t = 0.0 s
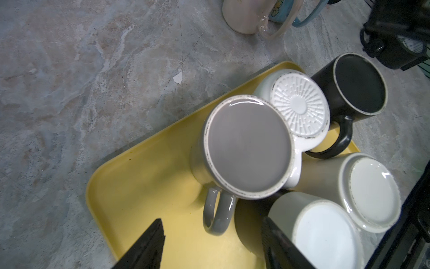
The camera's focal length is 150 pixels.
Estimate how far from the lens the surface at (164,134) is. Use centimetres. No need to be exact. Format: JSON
{"value_cm": 21}
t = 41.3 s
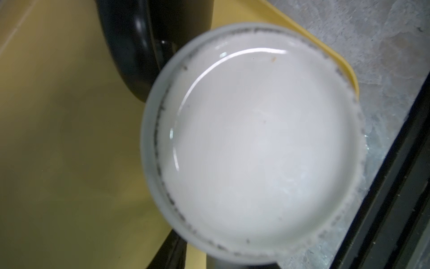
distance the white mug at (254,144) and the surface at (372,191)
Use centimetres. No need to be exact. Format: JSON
{"value_cm": 17}
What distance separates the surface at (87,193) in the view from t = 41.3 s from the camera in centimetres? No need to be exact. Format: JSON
{"value_cm": 12}
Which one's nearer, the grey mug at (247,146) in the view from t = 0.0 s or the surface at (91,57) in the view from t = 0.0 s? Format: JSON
{"value": "grey mug at (247,146) in the view from t = 0.0 s"}
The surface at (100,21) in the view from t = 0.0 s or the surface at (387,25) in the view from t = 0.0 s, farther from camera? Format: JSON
{"value": "surface at (387,25) in the view from t = 0.0 s"}
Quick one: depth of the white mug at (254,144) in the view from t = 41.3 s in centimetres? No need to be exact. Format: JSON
{"value_cm": 5}
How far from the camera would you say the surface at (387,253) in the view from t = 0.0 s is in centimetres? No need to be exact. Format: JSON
{"value_cm": 25}
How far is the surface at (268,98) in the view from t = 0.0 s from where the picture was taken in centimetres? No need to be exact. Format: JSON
{"value_cm": 16}
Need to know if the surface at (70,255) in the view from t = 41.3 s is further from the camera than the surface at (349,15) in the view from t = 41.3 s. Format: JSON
{"value": false}
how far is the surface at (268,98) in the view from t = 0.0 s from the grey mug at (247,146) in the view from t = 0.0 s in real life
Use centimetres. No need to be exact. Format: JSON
{"value_cm": 7}
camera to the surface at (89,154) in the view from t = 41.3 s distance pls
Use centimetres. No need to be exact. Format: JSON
{"value_cm": 12}
